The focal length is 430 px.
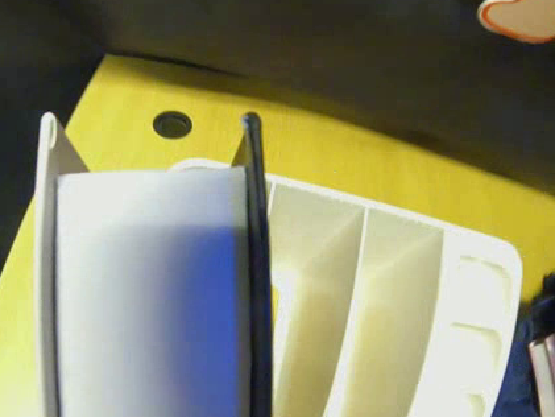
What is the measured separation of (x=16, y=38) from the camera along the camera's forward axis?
1.427 feet

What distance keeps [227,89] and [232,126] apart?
8.7cm

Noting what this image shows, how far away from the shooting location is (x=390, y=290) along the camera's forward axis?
0.440 m

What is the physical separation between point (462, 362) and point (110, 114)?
0.565 metres

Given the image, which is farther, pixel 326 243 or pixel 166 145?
pixel 166 145

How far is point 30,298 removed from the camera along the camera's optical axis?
1.261 feet

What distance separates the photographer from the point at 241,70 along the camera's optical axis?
0.577m

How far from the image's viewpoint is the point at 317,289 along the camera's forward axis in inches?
17.34

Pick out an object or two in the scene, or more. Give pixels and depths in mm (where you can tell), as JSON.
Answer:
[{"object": "table", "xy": [7, 392], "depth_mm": 325}, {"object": "bookshelf", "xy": [376, 326], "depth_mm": 445}, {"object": "book", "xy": [152, 392]}]

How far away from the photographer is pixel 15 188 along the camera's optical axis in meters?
0.655

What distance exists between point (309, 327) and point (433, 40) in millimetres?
383

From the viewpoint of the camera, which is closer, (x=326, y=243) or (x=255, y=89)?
(x=326, y=243)

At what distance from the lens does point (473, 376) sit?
1.134 feet

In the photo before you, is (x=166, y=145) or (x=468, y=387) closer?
(x=468, y=387)

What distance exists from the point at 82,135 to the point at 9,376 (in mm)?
372

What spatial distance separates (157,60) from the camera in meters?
0.631

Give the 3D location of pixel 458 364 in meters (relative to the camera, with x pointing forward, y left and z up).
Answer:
(0.345, -0.177, -0.153)

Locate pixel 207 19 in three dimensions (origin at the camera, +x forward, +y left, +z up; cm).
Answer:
(45.2, 6.7, 25.6)
